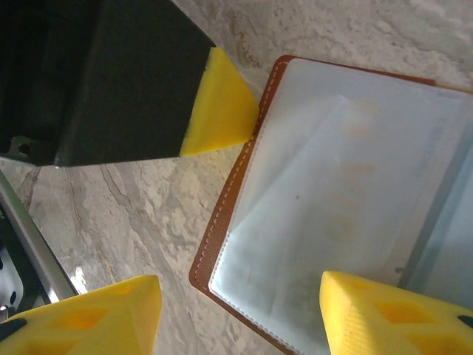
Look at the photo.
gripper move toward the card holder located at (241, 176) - 1 millimetre right, 20 millimetres up and 42 millimetres forward
